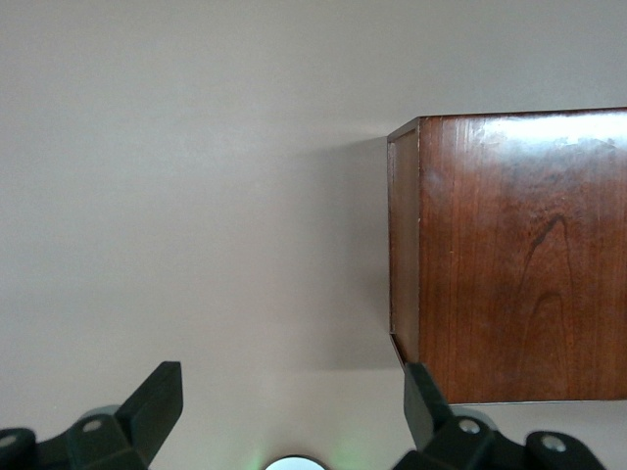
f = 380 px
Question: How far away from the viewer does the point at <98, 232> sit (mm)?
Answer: It's about 653 mm away.

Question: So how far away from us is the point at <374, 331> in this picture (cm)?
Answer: Maybe 67.0 cm.

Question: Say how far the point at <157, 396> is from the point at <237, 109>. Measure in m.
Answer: Close to 0.559 m.

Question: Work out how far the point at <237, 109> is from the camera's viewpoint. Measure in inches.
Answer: Roughly 24.3 in.

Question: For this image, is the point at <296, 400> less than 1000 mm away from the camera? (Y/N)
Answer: Y

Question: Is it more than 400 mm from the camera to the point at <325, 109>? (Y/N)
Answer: Y

